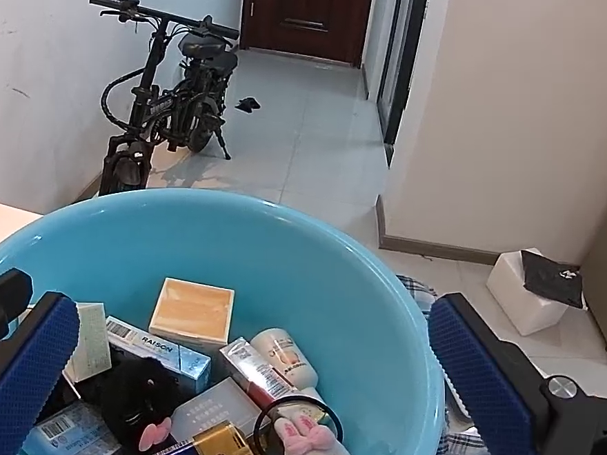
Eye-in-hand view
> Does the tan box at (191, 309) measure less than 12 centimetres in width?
Yes.
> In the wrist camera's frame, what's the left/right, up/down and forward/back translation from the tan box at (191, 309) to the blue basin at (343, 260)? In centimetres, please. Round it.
right 11, up 4, back 0
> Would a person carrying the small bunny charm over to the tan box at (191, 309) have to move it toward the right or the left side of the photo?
left
